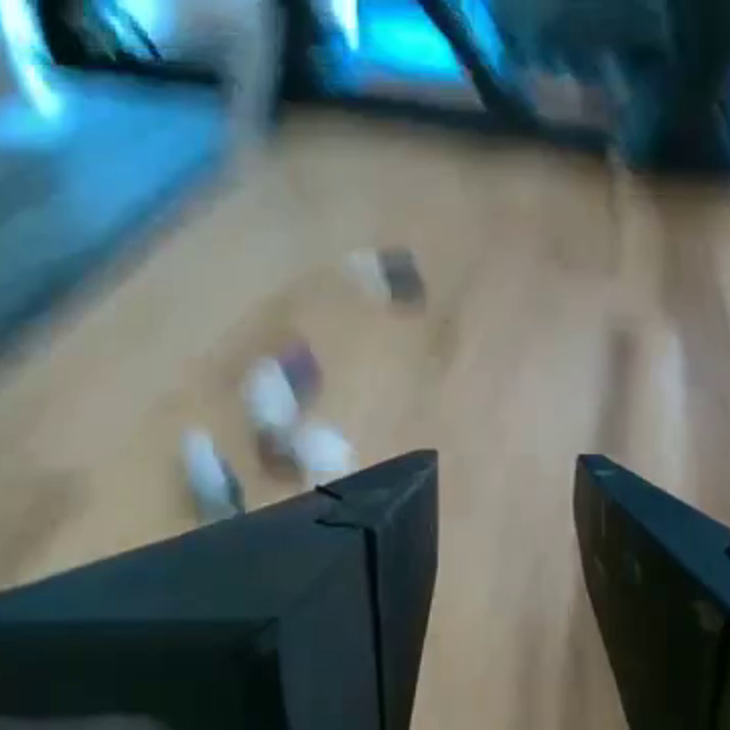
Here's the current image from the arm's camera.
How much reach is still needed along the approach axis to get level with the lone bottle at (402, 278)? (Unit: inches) 12.8in
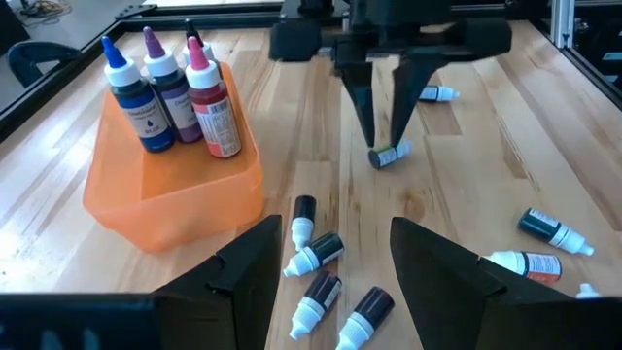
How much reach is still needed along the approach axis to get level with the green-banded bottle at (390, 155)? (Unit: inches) 8.0in
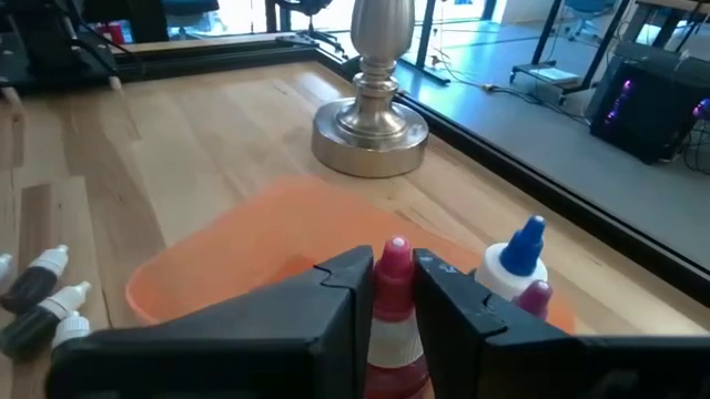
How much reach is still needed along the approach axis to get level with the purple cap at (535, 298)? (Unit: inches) 0.9in
